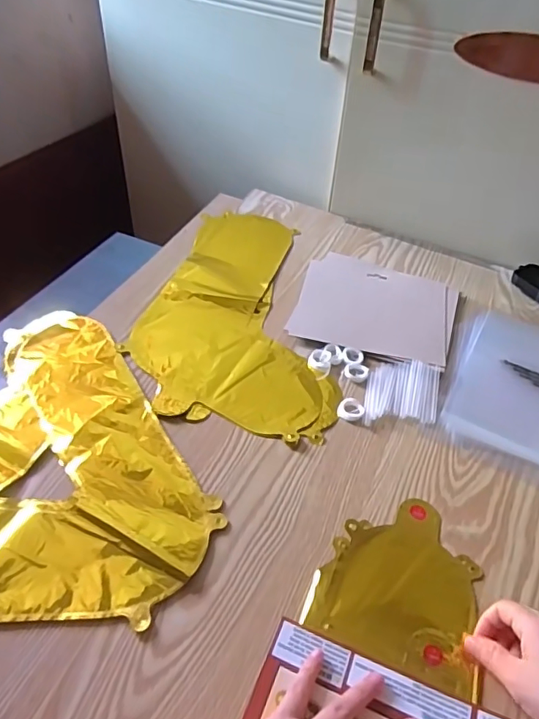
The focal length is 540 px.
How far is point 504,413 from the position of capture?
612 mm

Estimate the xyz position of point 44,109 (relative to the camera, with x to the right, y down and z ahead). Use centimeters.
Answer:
(-46.0, -51.1, 110.2)

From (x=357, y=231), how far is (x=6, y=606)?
2.252 ft

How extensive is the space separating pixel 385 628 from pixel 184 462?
239 millimetres

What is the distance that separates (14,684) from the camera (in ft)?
1.317

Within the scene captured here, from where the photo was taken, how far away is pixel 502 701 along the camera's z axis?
413mm

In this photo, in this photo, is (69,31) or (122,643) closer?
(122,643)

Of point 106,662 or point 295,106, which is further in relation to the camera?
point 295,106

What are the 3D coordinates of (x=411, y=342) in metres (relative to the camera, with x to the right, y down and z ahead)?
(0.178, -0.022, 0.678)

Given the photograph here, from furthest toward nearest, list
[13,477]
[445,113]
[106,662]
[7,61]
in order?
1. [7,61]
2. [445,113]
3. [13,477]
4. [106,662]

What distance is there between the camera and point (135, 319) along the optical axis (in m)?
0.683

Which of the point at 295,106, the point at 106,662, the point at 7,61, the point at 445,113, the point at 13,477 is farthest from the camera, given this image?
the point at 295,106

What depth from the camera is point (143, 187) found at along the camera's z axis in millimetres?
1175

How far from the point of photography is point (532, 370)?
66.0 centimetres

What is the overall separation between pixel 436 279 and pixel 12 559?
64.1 centimetres

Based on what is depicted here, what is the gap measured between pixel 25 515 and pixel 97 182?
2.602 feet

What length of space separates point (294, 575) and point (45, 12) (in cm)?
112.5

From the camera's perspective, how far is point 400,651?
431 mm

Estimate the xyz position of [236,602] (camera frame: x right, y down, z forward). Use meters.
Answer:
(-0.028, 0.203, 0.450)

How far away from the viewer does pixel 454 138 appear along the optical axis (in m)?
0.743

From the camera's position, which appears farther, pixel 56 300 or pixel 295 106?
pixel 295 106

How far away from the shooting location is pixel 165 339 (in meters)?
0.661

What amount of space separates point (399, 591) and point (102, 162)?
3.198 ft
